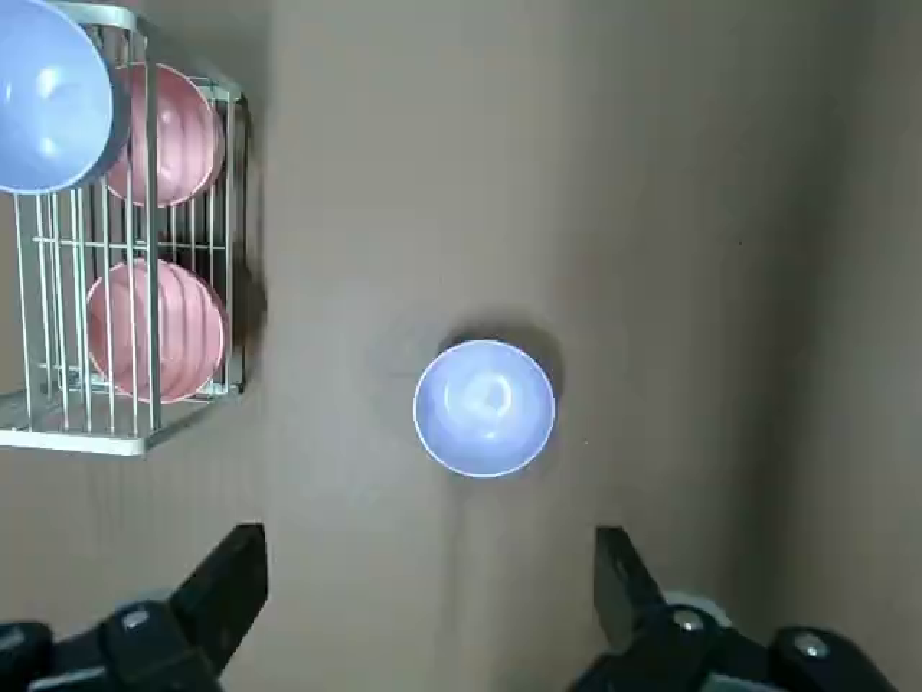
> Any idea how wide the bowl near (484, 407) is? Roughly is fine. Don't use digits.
Five inches.
